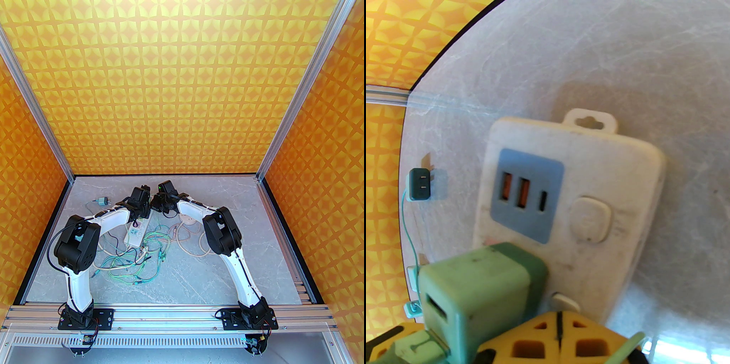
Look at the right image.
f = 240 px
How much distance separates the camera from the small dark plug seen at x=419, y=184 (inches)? 10.6 in
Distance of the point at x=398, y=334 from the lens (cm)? 8.6 cm
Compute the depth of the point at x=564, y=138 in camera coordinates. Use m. 0.086 m
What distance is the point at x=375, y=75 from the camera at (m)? 0.352 m
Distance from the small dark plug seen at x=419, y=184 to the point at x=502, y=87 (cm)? 17.5 cm
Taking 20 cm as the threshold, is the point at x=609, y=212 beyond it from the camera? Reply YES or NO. NO
